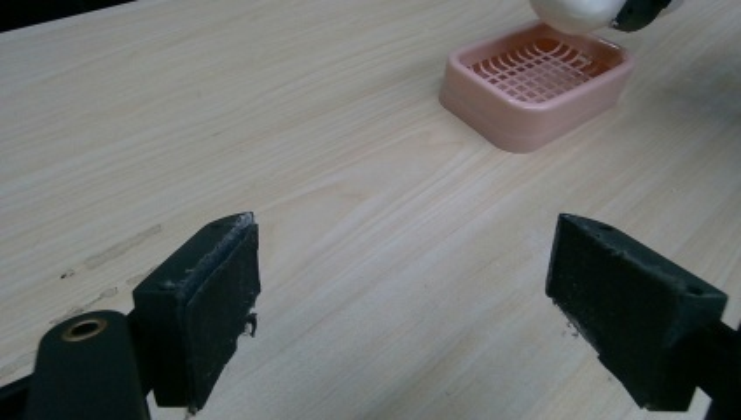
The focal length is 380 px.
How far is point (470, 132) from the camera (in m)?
0.26
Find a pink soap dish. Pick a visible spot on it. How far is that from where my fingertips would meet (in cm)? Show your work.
Where the fingertips would meet: pixel (403, 235), depth ≈ 11.4 cm
Pink soap dish: pixel (533, 81), depth ≈ 27.8 cm
Forward = object depth - fingertip depth = 27.8 - 11.4 = 16.4 cm
Right of the fingertips ≈ 11.1 cm
Down from the fingertips ≈ -10.2 cm
Straight-line distance = √(forward² + right² + down²) = √(16.4² + 11.1² + (-10.2)²) = 22.3 cm
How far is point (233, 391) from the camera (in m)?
0.16
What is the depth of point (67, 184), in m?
0.23
